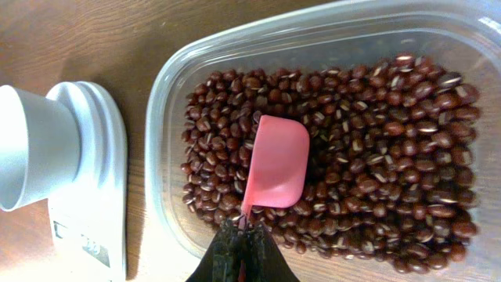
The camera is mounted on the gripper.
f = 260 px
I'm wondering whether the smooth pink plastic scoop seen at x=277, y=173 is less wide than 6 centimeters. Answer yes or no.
Yes.
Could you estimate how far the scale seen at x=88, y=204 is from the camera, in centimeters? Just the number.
27.7
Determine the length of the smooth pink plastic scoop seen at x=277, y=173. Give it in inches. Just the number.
1.6
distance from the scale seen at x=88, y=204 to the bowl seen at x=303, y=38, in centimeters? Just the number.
28.5
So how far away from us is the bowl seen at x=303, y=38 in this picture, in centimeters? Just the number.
10.7
